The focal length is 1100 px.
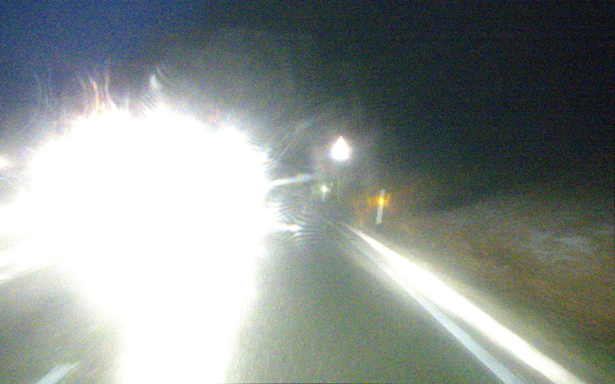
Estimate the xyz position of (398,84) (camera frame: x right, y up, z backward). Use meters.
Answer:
(4.47, 4.92, -52.67)

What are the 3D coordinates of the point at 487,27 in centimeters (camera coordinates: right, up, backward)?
(480, 421, -2894)

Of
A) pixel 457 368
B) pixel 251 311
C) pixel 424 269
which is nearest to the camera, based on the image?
pixel 457 368

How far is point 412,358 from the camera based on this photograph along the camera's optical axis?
30.8 feet

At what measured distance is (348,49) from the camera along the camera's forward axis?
52.8 metres

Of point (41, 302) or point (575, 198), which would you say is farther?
point (575, 198)

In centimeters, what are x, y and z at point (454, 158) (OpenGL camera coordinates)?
(717, 140, -5292)

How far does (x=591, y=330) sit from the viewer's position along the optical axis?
1018cm

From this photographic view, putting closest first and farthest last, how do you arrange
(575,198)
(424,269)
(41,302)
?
1. (41,302)
2. (424,269)
3. (575,198)

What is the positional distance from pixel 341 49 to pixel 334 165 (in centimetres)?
558

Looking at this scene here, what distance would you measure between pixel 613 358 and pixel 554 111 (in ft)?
74.9

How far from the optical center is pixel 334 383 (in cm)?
813

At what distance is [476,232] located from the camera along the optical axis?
22194 millimetres

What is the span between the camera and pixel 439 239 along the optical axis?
75.5 ft

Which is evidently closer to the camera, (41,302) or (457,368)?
(457,368)

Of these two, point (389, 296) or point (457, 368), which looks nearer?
point (457, 368)

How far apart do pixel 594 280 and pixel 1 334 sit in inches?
257

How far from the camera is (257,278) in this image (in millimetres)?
16835

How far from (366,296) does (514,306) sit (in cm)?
247

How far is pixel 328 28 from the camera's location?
173 ft

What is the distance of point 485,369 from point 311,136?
44653 millimetres

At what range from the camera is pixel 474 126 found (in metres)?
51.2

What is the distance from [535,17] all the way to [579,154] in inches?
128
